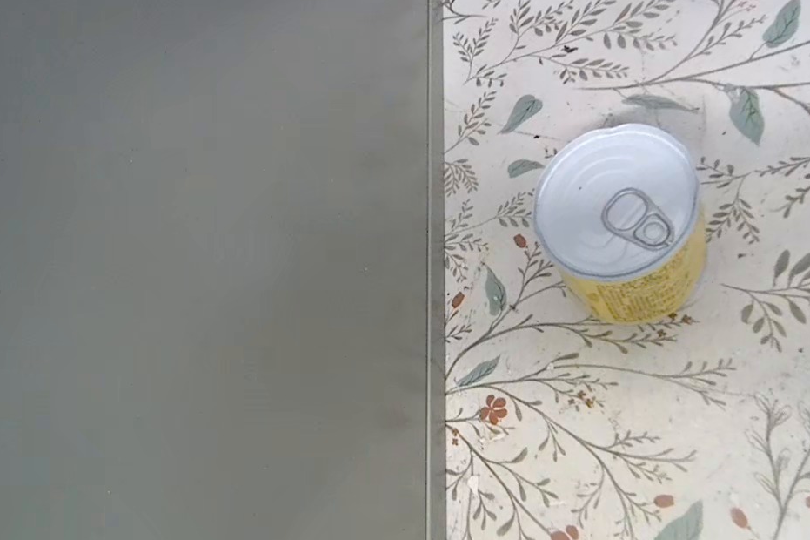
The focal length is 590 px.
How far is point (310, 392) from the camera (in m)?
0.241
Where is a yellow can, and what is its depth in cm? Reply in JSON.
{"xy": [616, 207], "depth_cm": 27.0}
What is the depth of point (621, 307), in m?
0.284
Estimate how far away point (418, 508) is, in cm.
30.3
